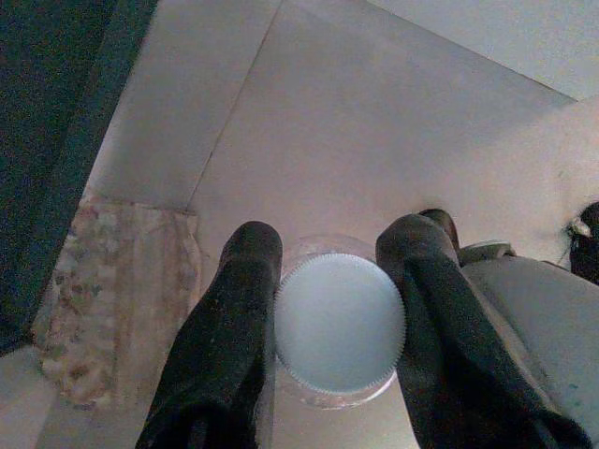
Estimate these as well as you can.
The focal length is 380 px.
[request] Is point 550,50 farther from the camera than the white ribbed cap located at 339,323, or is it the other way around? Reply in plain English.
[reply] Looking at point 550,50 and the white ribbed cap located at 339,323, the one further back is point 550,50.
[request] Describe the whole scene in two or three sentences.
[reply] Two dark gripper fingers hold a clear container with a round white lid, seen from above. Below is a pale floor with large tiles, with a faded floral mat on the left. A dark panel fills the upper left, and a pale rounded object sits at the lower right.
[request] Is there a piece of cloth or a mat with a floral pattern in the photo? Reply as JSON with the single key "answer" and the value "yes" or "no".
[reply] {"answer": "yes"}
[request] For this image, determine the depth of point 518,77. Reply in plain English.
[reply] The estimated depth of point 518,77 from the camera is 587 mm.
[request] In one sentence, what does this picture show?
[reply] A gripper with two dark fingers is holding a white-lidded clear container above a pale tiled floor.
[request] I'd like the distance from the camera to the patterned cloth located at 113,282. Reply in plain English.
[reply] The camera is separated from the patterned cloth located at 113,282 by 601 mm.
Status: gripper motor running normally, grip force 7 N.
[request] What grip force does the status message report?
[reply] The reported grip force is 7 N.
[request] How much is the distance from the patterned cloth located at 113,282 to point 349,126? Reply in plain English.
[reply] Taking depth into account, the patterned cloth located at 113,282 and point 349,126 are 446 mm apart.
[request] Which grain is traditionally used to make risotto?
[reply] Short-grain rice, such as arborio
